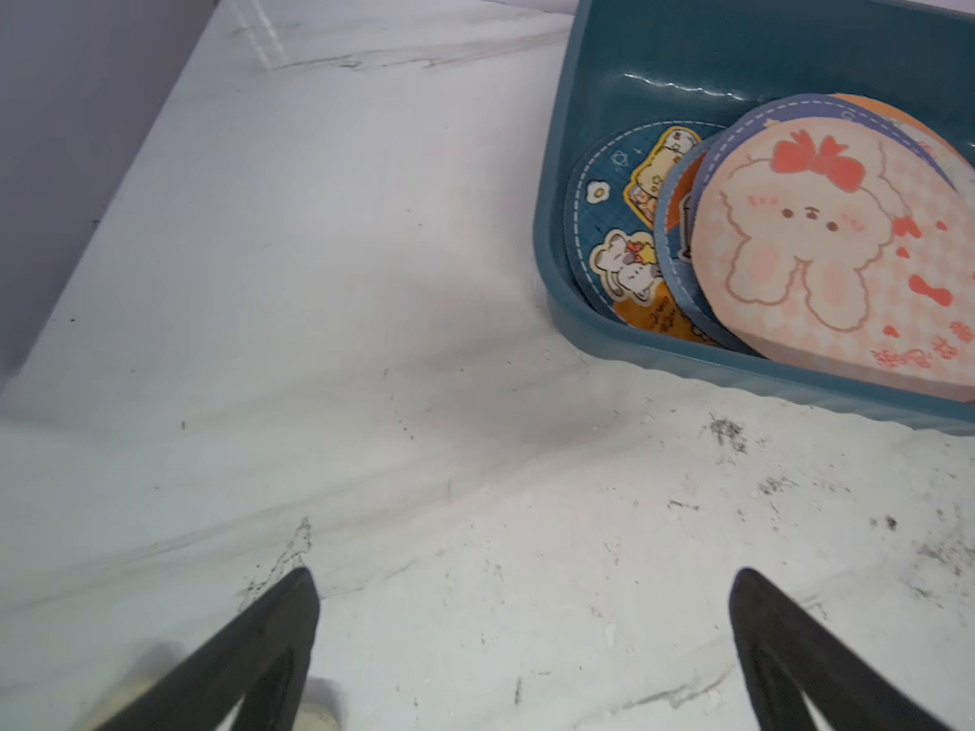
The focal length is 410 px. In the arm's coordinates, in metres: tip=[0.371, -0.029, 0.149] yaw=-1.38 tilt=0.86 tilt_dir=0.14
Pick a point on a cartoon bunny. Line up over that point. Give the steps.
Cartoon bunny: pixel (840, 254)
Going straight down, the gripper lands at: (521, 564)
Offset right in the picture: about 0.179 m
Offset up in the picture: about 0.149 m
Picture right, in the arm's axes = (cos(yaw), sin(yaw)) = (cos(-1.38), sin(-1.38)) = (0.190, -0.982)
Picture up, in the arm's axes = (-sin(yaw), cos(yaw)) = (0.982, 0.190)
Move = offset right * picture right + offset up * picture up = 0.179 * (0.190, -0.982) + 0.149 * (0.982, 0.190) = (0.180, -0.147) m
Target = tip + move = (0.371, -0.029) + (0.180, -0.147) = (0.551, -0.176) m
Distance to move = sqrt(0.180^2 + (-0.147)^2) = 0.232 m
Lined up already (within 0.02 m)? 0.232 >= 0.02, so no
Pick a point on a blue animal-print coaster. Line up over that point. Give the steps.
Blue animal-print coaster: pixel (618, 208)
Going straight down, the gripper lands at: (521, 564)
Offset right in the picture: about 0.065 m
Offset up in the picture: about 0.203 m
Picture right, in the arm's axes = (cos(yaw), sin(yaw)) = (cos(-1.38), sin(-1.38)) = (0.190, -0.982)
Picture up, in the arm's axes = (-sin(yaw), cos(yaw)) = (0.982, 0.190)
Move = offset right * picture right + offset up * picture up = 0.065 * (0.190, -0.982) + 0.203 * (0.982, 0.190) = (0.212, -0.025) m
Target = tip + move = (0.371, -0.029) + (0.212, -0.025) = (0.583, -0.054) m
Distance to move = sqrt(0.212^2 + (-0.025)^2) = 0.213 m
Lined up already (within 0.02 m)? 0.213 >= 0.02, so no
